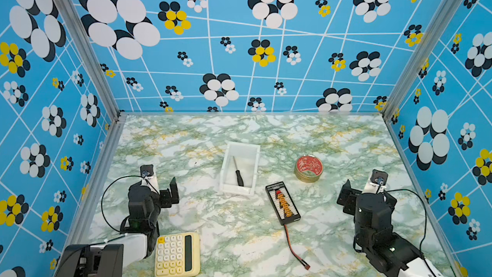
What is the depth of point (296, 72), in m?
1.119
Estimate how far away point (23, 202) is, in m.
0.747
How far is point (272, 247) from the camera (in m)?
0.872
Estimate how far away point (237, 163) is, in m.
1.064
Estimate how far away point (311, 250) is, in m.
0.861
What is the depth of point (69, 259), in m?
0.462
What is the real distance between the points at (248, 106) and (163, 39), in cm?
44.3
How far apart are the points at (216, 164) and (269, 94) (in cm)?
37.8
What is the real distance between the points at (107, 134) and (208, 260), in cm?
71.0
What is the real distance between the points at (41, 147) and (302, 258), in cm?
81.9
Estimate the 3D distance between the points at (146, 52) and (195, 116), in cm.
32.2
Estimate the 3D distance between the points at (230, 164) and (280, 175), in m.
0.185
